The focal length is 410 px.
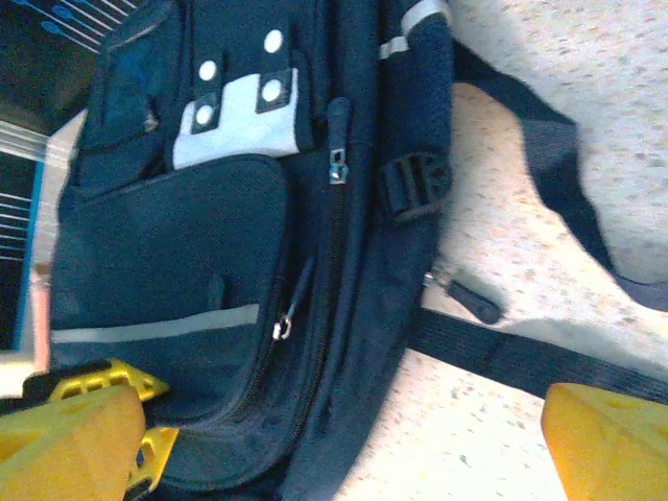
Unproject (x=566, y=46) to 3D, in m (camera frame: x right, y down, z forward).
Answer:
(0.118, -0.106, 0.206)

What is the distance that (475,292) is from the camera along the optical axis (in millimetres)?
215

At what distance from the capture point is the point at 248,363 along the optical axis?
0.193 m

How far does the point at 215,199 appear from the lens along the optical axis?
0.238 m

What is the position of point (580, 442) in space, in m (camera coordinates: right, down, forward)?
(0.048, 0.036, 0.078)

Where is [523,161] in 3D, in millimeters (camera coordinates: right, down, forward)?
(97, -48, 211)

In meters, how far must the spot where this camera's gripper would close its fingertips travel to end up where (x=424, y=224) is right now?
0.123

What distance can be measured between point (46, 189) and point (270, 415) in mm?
678

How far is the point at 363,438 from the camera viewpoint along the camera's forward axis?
225mm

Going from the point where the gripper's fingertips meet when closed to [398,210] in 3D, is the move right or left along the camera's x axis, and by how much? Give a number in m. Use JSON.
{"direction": "right", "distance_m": 0.029}

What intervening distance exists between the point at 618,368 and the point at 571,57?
15.1 cm

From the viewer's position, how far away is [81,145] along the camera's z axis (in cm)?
36.0

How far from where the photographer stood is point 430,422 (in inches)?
8.64

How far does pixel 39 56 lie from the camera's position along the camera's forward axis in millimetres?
538

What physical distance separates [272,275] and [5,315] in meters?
0.719

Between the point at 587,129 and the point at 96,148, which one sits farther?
the point at 96,148

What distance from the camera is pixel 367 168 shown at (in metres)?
0.206

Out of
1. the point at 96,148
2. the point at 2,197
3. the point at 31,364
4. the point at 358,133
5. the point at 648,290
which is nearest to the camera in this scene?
the point at 648,290

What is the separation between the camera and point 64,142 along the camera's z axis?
2.183 feet

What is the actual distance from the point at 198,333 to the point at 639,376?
0.676 ft

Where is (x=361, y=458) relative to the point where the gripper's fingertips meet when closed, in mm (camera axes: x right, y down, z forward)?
(14, 83, 142)

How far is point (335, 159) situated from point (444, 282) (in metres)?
0.089

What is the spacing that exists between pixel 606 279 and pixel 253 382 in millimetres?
168

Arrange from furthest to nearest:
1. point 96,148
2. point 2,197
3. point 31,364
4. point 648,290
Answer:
1. point 2,197
2. point 31,364
3. point 96,148
4. point 648,290

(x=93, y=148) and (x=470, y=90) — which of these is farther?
(x=93, y=148)

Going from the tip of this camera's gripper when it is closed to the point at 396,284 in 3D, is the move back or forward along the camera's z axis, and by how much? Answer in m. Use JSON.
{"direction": "forward", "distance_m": 0.107}

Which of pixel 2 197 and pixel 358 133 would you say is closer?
pixel 358 133
